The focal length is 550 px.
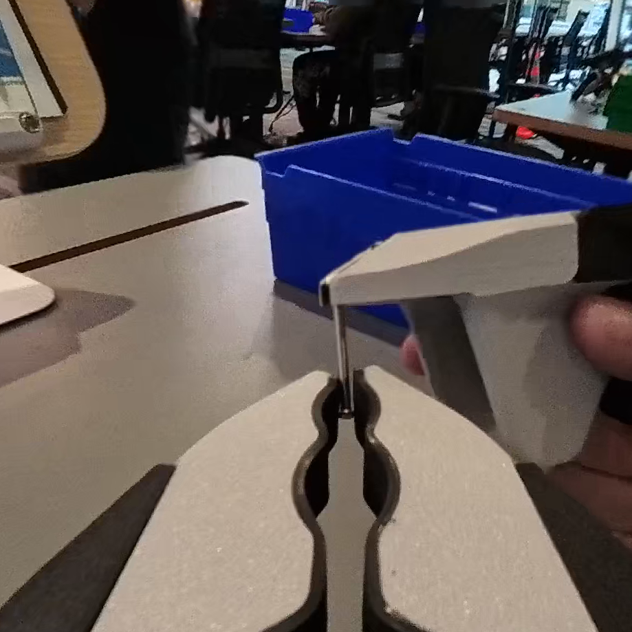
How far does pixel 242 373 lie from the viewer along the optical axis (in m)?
0.375

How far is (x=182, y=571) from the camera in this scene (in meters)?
0.072

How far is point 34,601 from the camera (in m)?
0.068

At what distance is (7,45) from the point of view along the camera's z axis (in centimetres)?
39.1

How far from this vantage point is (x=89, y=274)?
500 mm

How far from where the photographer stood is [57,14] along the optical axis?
42.1cm

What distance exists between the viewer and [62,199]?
66.2 cm

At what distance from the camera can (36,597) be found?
0.069 metres

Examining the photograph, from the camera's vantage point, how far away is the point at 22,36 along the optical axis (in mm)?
397
